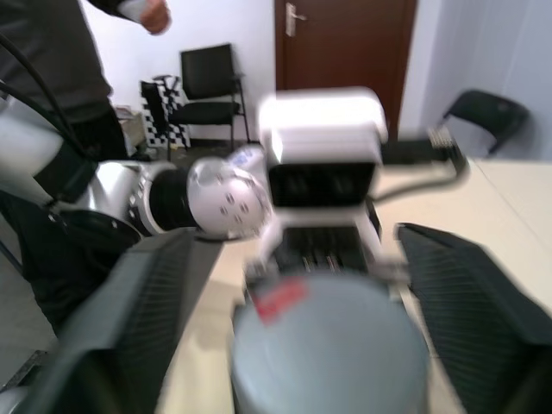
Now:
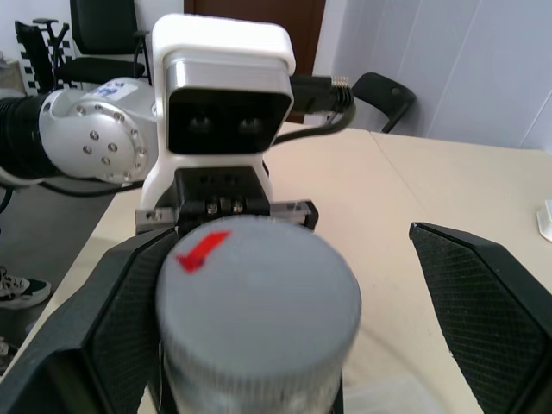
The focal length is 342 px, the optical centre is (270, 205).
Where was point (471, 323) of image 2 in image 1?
on the gripper
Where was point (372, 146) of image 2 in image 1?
[478, 178]
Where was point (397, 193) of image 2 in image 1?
[512, 232]
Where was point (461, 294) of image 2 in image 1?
on the gripper
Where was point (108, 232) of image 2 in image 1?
[228, 276]
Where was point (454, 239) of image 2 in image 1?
on the gripper
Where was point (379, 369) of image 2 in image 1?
out of view
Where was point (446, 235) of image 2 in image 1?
on the gripper
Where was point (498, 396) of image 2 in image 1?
on the gripper
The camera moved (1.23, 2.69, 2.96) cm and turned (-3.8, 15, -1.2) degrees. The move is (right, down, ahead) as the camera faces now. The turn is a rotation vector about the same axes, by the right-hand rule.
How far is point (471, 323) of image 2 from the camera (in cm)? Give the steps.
Same point in image 1: it moves with the camera, so can't triangulate
Depth ~ 7.3 cm
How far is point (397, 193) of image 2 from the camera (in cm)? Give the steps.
Same point in image 1: (512, 232)
Lens distortion: small
Without the rotation = (512, 232) rotated by (3.8, -15, 1.2) degrees = (396, 211)
Shift in y = 211 - 193 = 18 px
Pixels from centre = 211 - 205 = 6 px
Depth = (focal length * move down - pixels from centre * move ahead) / shift = (342 * 2.69 - 6 * 2.96) / 18 = (919.98 - 17.76) / 18 = 902.22 / 18 = 50.1 cm
